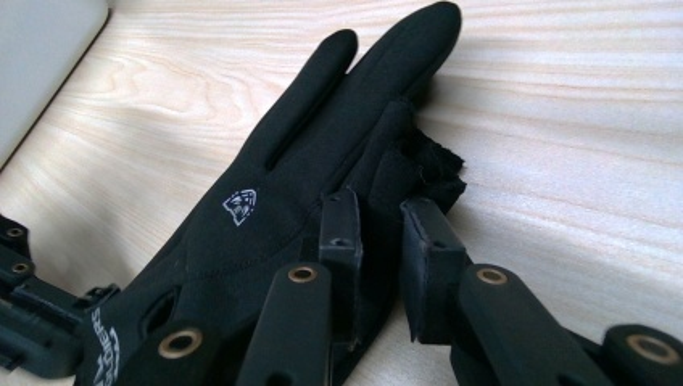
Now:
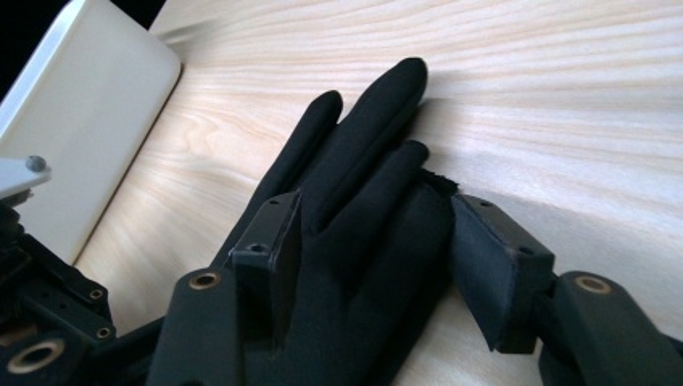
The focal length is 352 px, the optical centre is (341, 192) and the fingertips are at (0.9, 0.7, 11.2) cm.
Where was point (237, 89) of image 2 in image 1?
[167, 33]
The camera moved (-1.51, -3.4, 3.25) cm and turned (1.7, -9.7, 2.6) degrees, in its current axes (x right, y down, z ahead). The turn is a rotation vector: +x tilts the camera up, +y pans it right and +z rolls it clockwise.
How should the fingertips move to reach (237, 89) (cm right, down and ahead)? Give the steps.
Match in image 1: (167, 33)
Lens distortion: small
With the camera's turn undone = (167, 33) rotated by (-1.7, 9.7, -2.6) degrees = (232, 61)
Shift in y = 61 - 89 = -28 px
Pixels from centre = 61 - 192 = -131 px
Depth = (focal length * move down - pixels from centre * move ahead) / shift = (352 * (-3.4) - (-131) * 3.25) / (-28) = (-1196.8 - (-425.75)) / (-28) = -771.05 / (-28) = 27.5 cm
Right of the camera = (x - centre x) * depth / focal length = (237 - 341) * 27.5 / 352 = -8.1 cm
Down from the camera = (y - centre y) * depth / focal length = (89 - 192) * 27.5 / 352 = -8.0 cm
From the fingertips = (right, down, depth) - fingertips = (-8.1, -8.0, 27.5) - (0.9, 0.7, 11.2) = (-9.0, -8.7, 16.3) cm
Would the fingertips close on that exact spot? no
